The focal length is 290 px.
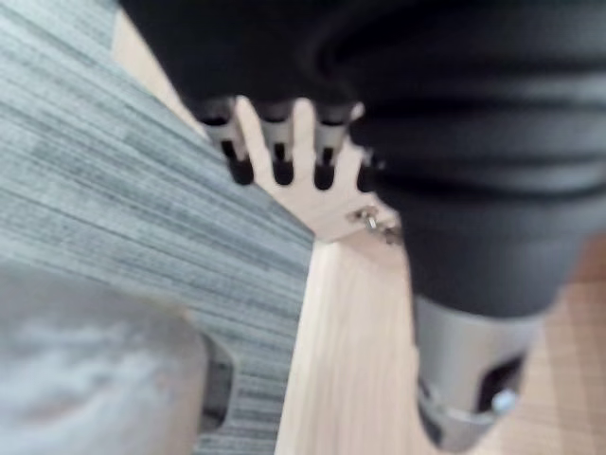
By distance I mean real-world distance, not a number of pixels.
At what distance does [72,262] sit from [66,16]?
1.208ft

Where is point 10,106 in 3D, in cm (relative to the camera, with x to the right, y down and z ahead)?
(-37.0, -15.6, 34.6)

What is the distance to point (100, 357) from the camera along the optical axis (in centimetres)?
6.3

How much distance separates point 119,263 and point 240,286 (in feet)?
0.566

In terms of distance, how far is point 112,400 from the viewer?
62mm

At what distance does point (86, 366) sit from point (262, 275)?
1.461 feet

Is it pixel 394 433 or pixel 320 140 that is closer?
pixel 320 140

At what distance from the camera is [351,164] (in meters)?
0.380

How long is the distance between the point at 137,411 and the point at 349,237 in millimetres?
467

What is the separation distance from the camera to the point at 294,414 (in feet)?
1.430

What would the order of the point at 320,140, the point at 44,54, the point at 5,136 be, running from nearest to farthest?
the point at 320,140
the point at 5,136
the point at 44,54

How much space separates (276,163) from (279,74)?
10.6 cm

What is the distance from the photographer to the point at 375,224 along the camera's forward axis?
46.0cm

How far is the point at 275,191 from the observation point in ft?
1.579

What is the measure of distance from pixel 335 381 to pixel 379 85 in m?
0.481

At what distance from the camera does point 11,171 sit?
0.331 metres

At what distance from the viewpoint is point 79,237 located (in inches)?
14.01

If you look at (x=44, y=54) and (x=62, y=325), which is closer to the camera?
(x=62, y=325)

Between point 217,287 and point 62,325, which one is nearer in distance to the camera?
point 62,325

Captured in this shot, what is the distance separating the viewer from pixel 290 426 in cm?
43.3

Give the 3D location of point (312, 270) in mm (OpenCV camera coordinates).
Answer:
(5, 72, 558)

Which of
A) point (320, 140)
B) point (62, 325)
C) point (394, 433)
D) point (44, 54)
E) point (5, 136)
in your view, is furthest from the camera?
point (394, 433)

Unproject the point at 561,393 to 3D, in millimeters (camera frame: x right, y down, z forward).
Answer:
(403, 258, 453)
